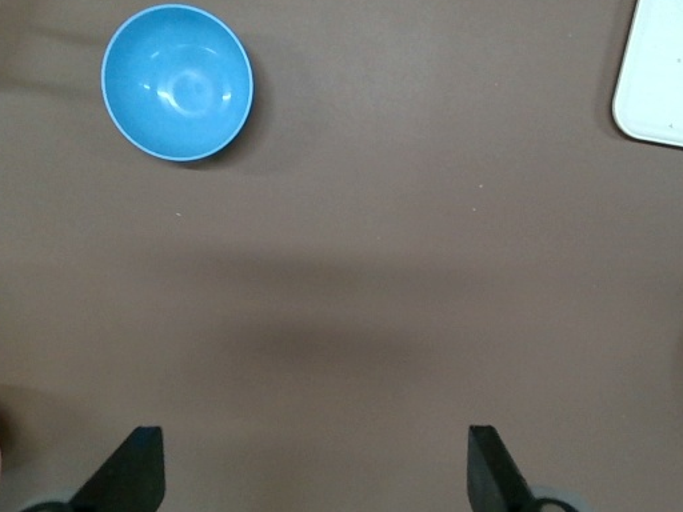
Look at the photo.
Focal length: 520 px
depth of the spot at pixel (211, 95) 49.6 centimetres
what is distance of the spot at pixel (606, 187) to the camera 52.0 centimetres
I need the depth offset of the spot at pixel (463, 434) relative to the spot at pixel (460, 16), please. 8.7 centimetres
